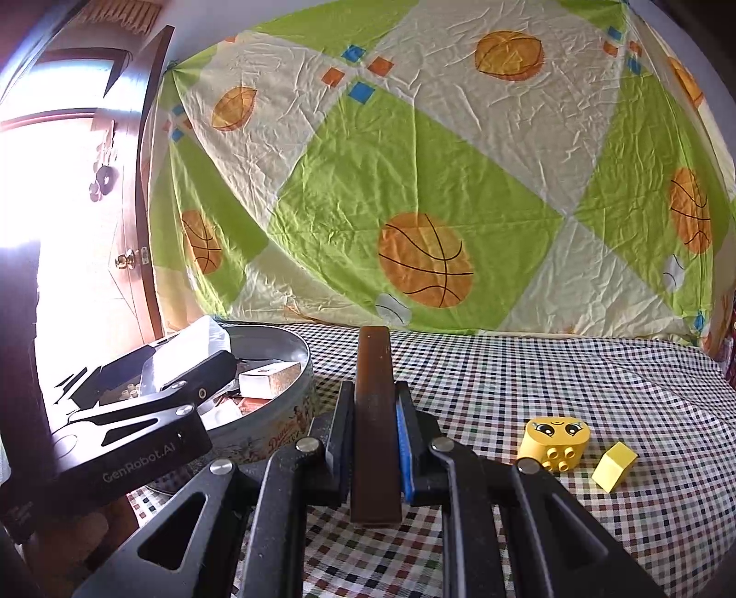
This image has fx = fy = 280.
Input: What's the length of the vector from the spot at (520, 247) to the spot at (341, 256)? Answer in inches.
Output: 11.9 in
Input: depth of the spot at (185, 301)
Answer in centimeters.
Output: 67.8 cm
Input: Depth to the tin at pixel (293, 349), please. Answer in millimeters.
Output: 353 mm
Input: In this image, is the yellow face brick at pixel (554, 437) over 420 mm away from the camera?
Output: nope
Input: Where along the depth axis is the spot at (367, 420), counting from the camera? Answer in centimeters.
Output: 9.8 cm
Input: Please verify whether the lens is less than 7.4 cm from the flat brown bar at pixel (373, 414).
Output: nope
